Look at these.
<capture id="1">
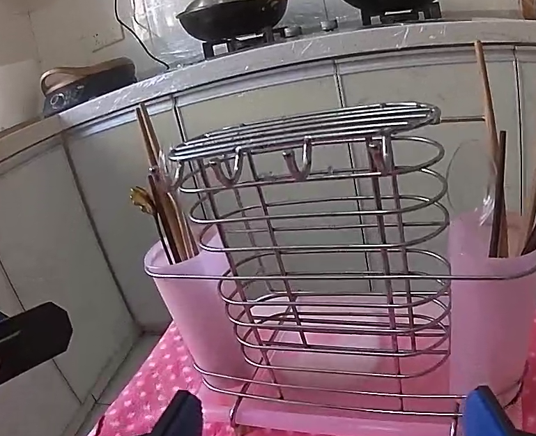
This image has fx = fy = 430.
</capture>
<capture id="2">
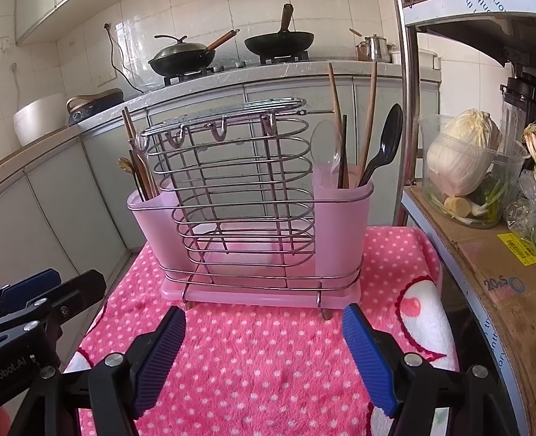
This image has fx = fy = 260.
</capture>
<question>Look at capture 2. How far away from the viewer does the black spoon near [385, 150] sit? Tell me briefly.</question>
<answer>The camera is 186 millimetres from the black spoon near [385, 150].</answer>
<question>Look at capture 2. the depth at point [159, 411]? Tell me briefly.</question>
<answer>I'd say 205 millimetres.</answer>
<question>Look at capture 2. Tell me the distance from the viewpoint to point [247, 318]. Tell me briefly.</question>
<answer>Somewhere near 310 millimetres.</answer>
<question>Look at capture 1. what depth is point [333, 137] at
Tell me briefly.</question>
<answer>The camera is 201 millimetres from point [333, 137].</answer>
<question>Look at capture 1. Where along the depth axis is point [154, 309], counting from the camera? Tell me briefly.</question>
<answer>Roughly 1328 millimetres.</answer>
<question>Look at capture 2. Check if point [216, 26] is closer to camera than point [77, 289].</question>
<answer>No.</answer>
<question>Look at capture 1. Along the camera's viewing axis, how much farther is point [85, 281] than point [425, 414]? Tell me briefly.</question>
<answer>My estimate is 920 millimetres.</answer>
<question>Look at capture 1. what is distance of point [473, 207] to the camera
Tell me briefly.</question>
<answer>It's 934 millimetres away.</answer>
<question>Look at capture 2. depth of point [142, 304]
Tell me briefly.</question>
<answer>345 millimetres from the camera.</answer>
